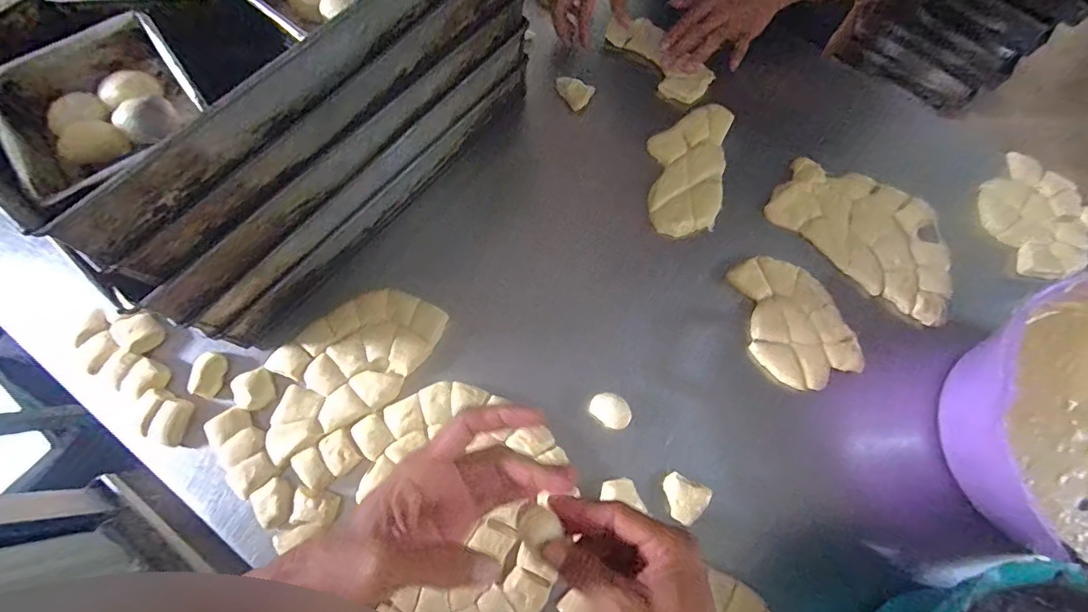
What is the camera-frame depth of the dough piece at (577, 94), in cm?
62.6
